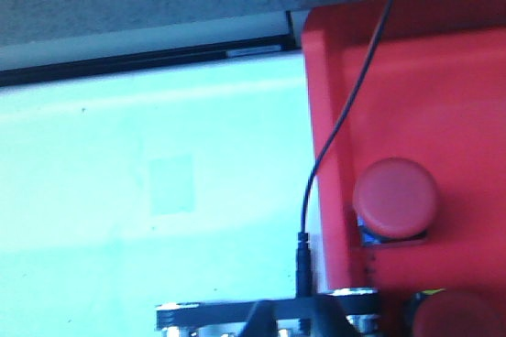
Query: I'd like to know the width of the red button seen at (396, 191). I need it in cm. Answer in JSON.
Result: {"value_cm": 3.8}
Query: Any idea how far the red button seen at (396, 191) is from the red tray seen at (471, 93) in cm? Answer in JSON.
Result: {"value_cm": 12.8}
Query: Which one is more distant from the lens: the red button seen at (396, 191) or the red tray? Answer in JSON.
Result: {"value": "red tray"}
